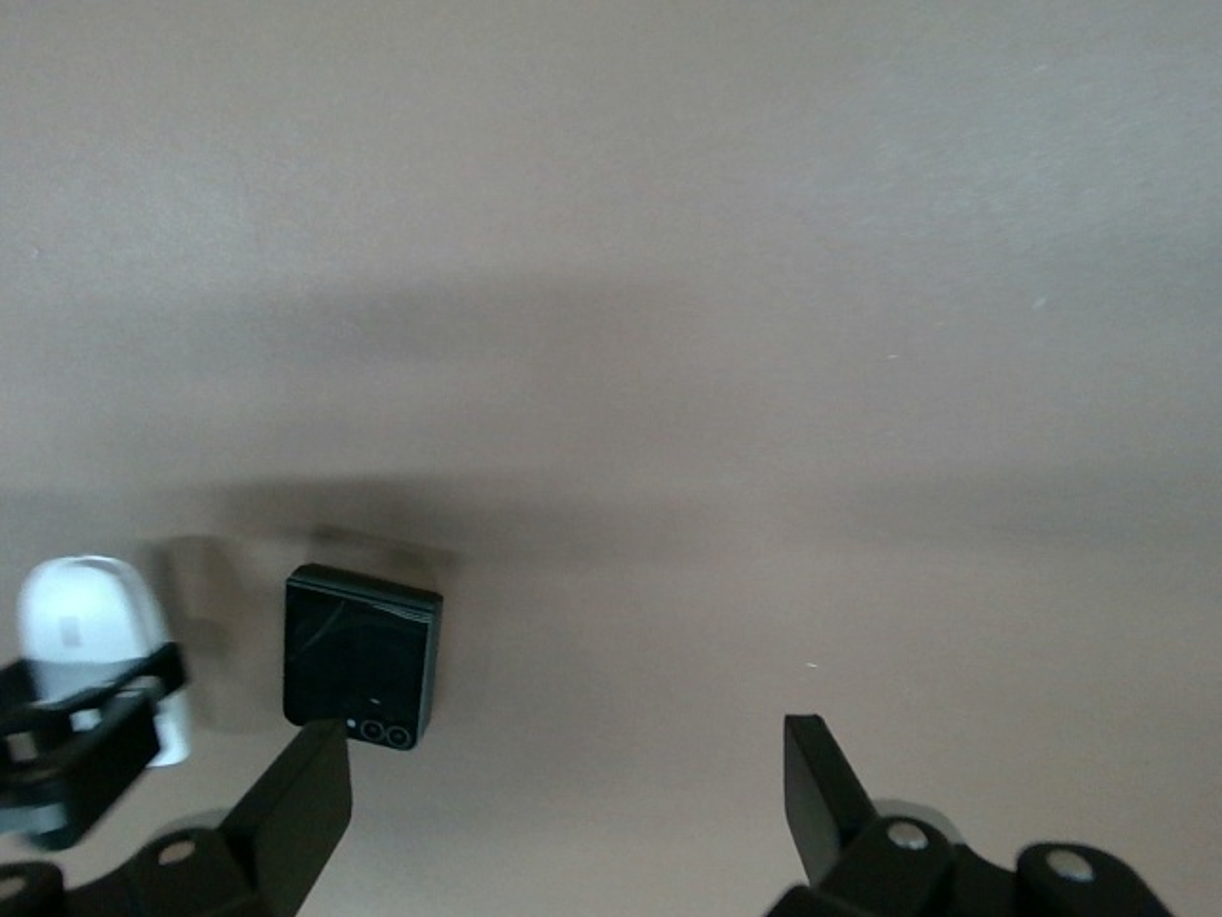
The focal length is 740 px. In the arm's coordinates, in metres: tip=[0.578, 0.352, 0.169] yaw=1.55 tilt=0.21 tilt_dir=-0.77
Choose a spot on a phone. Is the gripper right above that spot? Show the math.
Phone: pixel (365, 652)
Spot straight below the gripper: (643, 493)
Gap right in the image ≈ -0.130 m
Gap up in the image ≈ -0.078 m
Image right, in the arm's axes = (cos(yaw), sin(yaw)) = (cos(1.55), sin(1.55)) = (0.021, 1.000)
Image up, in the arm's axes = (-sin(yaw), cos(yaw)) = (-1.000, 0.021)
Move = gap right × image right + gap up × image up = -0.130 × (0.021, 1.000) + (-0.078) × (-1.000, 0.021) = (0.075, -0.132) m
Target = tip + move = (0.578, 0.352) + (0.075, -0.132) = (0.653, 0.220) m
Length of the move = √(0.075² + (-0.132)²) = 0.152 m
Lined up (within 0.02 m)? 0.152 ≥ 0.02, so no
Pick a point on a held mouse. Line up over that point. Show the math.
Held mouse: pixel (84, 642)
Spot straight below the gripper: (643, 493)
Gap right in the image ≈ -0.256 m
Gap up in the image ≈ -0.068 m
Image right, in the arm's axes = (cos(yaw), sin(yaw)) = (cos(1.55), sin(1.55)) = (0.021, 1.000)
Image up, in the arm's axes = (-sin(yaw), cos(yaw)) = (-1.000, 0.021)
Move = gap right × image right + gap up × image up = -0.256 × (0.021, 1.000) + (-0.068) × (-1.000, 0.021) = (0.063, -0.257) m
Target = tip + move = (0.578, 0.352) + (0.063, -0.257) = (0.641, 0.095) m
Length of the move = √(0.063² + (-0.257)²) = 0.265 m
Lined up before the move (within 0.02 m)? 0.265 ≥ 0.02, so no
